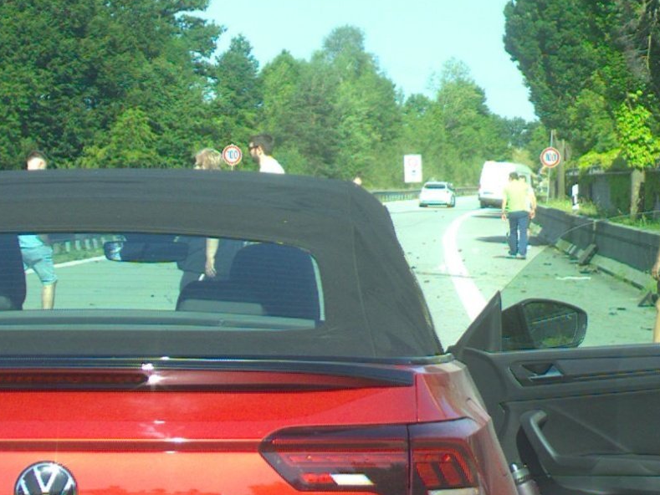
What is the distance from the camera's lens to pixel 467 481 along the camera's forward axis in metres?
5.24

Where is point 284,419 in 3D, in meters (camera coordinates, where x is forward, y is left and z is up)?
(5.12, 0.08, -0.30)

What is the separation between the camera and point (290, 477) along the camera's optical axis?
5.15 meters

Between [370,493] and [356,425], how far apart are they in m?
0.13

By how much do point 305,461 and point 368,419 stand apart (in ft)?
0.46

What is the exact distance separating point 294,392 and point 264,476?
0.22 meters

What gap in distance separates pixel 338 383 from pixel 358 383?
46 mm

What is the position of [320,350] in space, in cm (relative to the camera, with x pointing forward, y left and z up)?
(530, 2, -19)

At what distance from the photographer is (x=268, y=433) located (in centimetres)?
511

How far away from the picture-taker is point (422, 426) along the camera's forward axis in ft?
17.2

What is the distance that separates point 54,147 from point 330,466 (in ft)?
73.7

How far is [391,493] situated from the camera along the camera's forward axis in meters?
5.15

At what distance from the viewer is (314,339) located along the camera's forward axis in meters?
5.22

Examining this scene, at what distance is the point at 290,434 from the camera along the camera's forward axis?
5131 millimetres

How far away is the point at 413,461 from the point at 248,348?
358 mm

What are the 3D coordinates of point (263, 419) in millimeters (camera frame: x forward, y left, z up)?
(5107, 118, -304)

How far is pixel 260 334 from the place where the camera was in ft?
17.2

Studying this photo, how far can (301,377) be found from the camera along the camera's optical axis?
5.33 meters
